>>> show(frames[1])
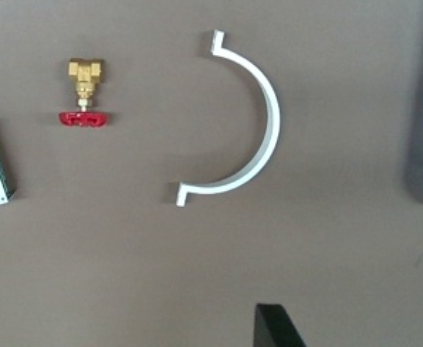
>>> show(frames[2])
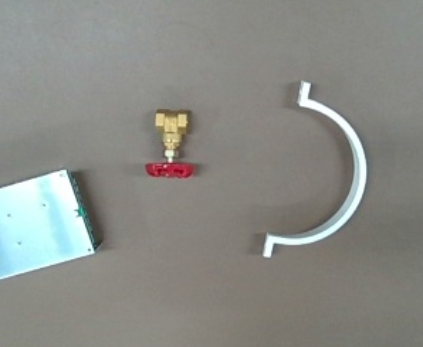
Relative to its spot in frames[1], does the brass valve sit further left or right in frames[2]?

right

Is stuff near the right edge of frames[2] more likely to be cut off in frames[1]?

no

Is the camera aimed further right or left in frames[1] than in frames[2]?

right

